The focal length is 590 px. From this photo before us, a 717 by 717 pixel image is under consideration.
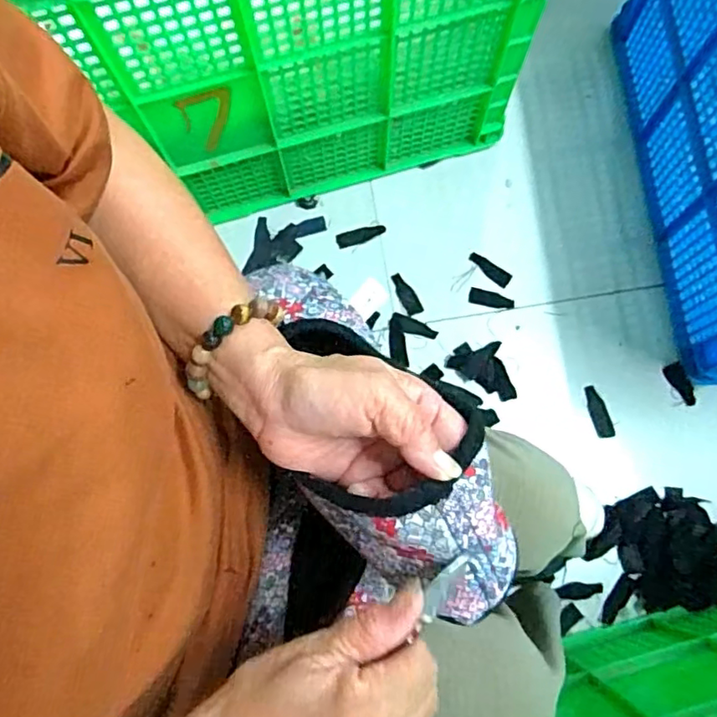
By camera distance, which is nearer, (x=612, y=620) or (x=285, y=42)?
(x=285, y=42)

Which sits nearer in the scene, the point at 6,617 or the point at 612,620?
the point at 6,617

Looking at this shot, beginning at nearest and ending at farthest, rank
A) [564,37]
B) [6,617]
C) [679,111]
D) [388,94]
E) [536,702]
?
[6,617] < [536,702] < [388,94] < [679,111] < [564,37]

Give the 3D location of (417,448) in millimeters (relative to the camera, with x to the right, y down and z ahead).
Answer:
(27, 41, 269)

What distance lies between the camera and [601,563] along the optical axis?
83.5 cm

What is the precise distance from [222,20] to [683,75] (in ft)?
2.15

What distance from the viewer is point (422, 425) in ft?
0.89

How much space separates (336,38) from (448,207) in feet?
1.14

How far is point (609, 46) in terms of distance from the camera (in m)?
0.97

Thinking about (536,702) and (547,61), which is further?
(547,61)

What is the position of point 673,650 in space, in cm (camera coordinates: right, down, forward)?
(36.6, 34.0, 68.2)

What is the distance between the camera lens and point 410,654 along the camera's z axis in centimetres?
26.9

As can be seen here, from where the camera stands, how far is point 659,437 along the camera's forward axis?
2.893ft

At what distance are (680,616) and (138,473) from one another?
2.713 feet

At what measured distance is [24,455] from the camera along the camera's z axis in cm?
20.8

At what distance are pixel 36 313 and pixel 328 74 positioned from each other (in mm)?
606

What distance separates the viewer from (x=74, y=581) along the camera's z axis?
22.0cm

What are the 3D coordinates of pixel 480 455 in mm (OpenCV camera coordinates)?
(58, 46, 282)

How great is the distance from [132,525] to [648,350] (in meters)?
0.86

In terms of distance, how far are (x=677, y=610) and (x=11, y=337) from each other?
0.90 metres

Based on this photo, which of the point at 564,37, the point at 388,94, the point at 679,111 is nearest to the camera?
the point at 388,94

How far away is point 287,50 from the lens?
659mm

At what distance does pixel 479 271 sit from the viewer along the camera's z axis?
3.042ft
